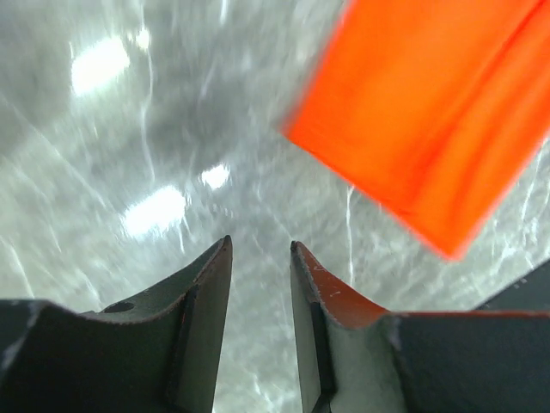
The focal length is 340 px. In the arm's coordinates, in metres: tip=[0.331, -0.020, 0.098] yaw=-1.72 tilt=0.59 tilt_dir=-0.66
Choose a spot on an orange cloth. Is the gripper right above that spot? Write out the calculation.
Orange cloth: pixel (424, 107)
Spot straight below the gripper: (225, 187)
Error right in the picture ≈ 0.154 m
Error up in the picture ≈ 0.051 m
Picture right, in the arm's axes = (cos(yaw), sin(yaw)) = (cos(-1.72), sin(-1.72)) = (-0.149, -0.989)
Picture up, in the arm's axes = (-sin(yaw), cos(yaw)) = (0.989, -0.149)
Move = error right * picture right + error up * picture up = 0.154 * (-0.149, -0.989) + 0.051 * (0.989, -0.149) = (0.027, -0.160) m
Target = tip + move = (0.331, -0.020) + (0.027, -0.160) = (0.358, -0.180) m
Distance to move = sqrt(0.027^2 + (-0.160)^2) = 0.162 m
Lined up (within 0.02 m)? 0.162 >= 0.02, so no
